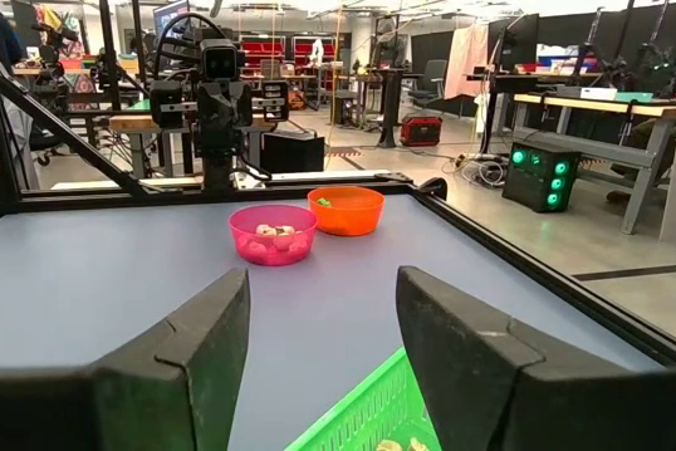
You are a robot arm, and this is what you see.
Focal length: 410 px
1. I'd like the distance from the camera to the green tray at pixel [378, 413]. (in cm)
25.9 cm.
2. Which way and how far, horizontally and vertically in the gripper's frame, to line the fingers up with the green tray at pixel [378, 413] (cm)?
5.0 cm right, 14.8 cm down.
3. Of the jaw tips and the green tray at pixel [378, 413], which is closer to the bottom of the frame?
The green tray at pixel [378, 413].
